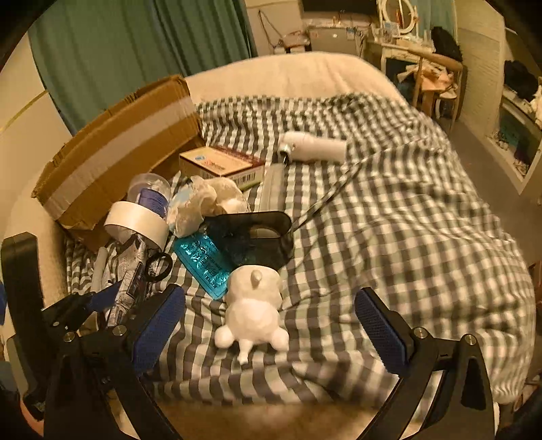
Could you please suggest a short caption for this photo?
A black gripper reaches toward assorted items on a checked bed cover.
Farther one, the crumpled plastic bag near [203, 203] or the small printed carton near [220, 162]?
small printed carton
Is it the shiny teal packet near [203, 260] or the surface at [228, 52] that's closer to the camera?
shiny teal packet near [203, 260]
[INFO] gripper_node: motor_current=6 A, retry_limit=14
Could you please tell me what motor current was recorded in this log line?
The recorded motor current was 6 A.
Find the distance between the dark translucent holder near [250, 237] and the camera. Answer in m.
0.176
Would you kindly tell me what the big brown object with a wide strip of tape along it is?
It is a cardboard box.
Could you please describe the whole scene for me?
A black gripper with two jaws reaches over a bed covered by a rumpled black and white checked cloth. A pale figure-shaped object, a dark holder, a teal packet, a white bottle and some boxes lie on it. Behind the bed there are a green curtain, a wooden chair and a table with a mirror.
